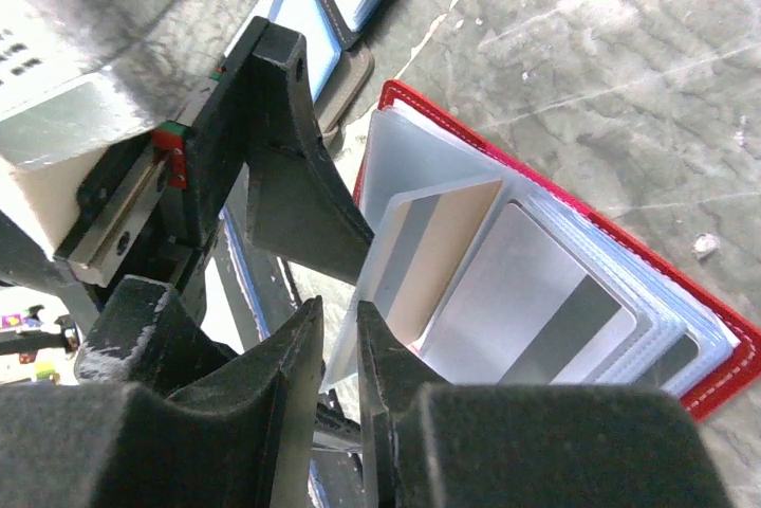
the red card holder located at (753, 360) left/right from fingers ... Right: 107 mm
range to the red card holder ... 116 mm
